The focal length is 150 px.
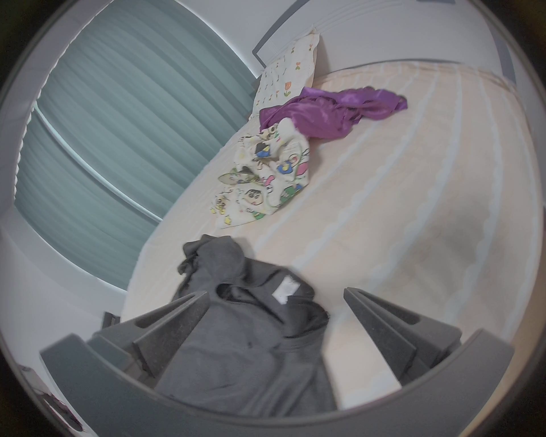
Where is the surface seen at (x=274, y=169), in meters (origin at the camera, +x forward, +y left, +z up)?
(0.248, -0.003, 0.084)

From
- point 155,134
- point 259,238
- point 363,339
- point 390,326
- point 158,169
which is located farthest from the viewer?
point 158,169

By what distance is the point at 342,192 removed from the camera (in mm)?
195

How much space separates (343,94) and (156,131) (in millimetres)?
1542

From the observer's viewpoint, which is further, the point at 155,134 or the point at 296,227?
the point at 155,134

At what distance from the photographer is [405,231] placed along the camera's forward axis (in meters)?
0.120

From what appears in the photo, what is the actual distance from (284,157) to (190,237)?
0.385 metres

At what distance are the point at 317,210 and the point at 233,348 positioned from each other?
219mm

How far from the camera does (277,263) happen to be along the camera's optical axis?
0.648 feet

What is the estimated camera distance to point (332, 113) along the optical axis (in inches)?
9.29

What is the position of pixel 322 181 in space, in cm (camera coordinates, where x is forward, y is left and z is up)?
(22.9, -8.1, 6.0)

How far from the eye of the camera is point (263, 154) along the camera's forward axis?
251 millimetres

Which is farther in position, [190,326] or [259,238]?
[259,238]

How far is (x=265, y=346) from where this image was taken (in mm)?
136

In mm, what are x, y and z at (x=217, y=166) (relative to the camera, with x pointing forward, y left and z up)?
(765, 305, 292)

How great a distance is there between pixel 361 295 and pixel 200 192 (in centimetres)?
75.2

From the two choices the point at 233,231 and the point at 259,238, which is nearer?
the point at 259,238

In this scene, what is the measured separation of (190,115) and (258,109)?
2.322ft

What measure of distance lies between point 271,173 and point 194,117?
143.0cm

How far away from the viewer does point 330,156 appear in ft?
0.828

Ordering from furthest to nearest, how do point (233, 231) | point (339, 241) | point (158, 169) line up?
point (158, 169) > point (233, 231) > point (339, 241)

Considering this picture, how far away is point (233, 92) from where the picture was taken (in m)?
1.144

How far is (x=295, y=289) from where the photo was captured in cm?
15.6
